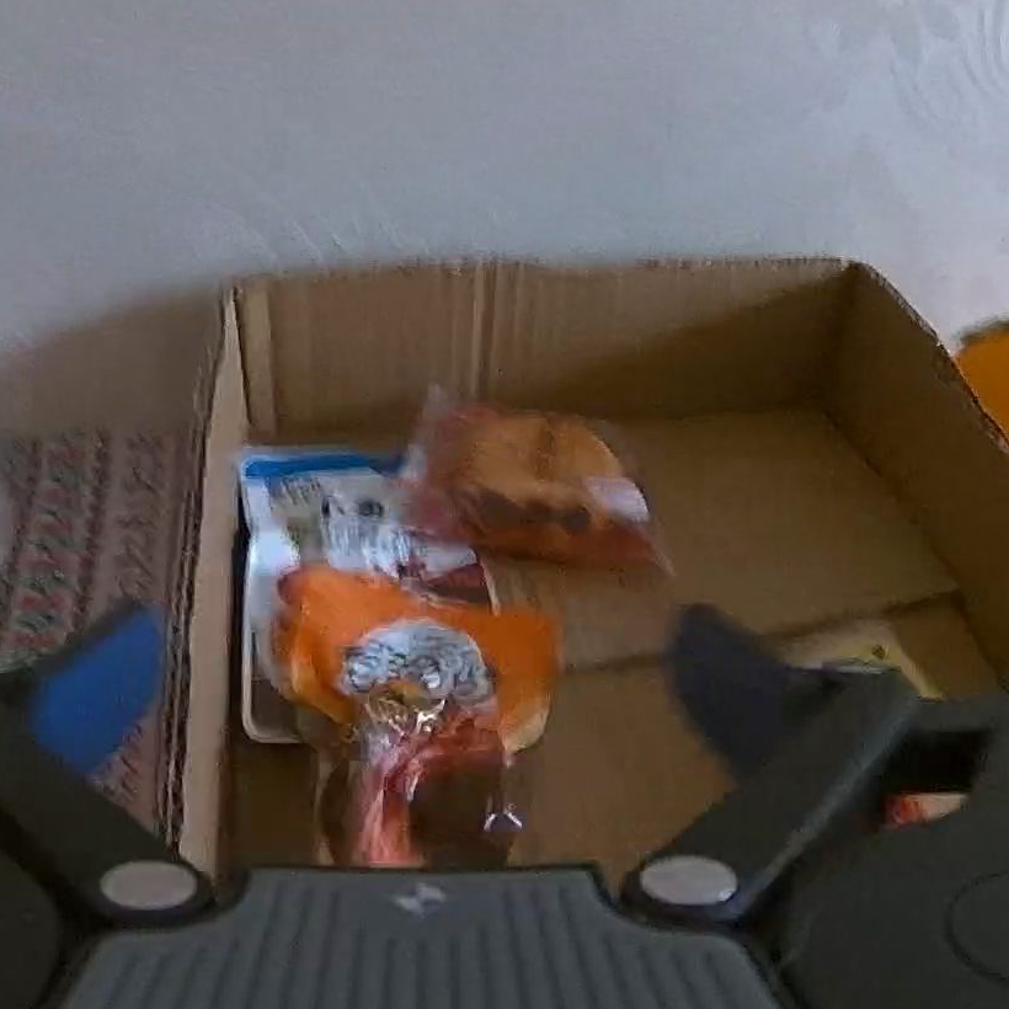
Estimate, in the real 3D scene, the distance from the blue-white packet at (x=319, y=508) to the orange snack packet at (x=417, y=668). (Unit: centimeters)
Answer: 8.0 centimeters
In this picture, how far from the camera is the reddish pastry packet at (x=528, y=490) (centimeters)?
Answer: 28.5 centimeters
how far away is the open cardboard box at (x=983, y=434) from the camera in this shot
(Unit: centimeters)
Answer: 25.9 centimeters
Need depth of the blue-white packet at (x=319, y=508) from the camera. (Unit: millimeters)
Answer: 292 millimeters
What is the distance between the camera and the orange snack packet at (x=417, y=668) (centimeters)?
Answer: 22.6 centimeters
